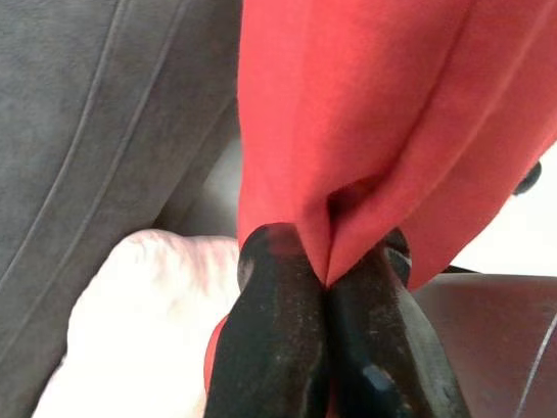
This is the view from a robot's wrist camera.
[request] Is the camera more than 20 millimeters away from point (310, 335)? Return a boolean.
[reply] true
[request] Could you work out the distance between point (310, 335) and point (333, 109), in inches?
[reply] 1.2 inches
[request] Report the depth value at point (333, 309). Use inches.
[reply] 2.5 inches
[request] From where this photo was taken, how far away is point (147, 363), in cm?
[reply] 36.4 centimeters
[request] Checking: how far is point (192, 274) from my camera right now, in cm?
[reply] 41.7 centimeters
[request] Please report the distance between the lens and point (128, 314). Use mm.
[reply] 350 millimeters
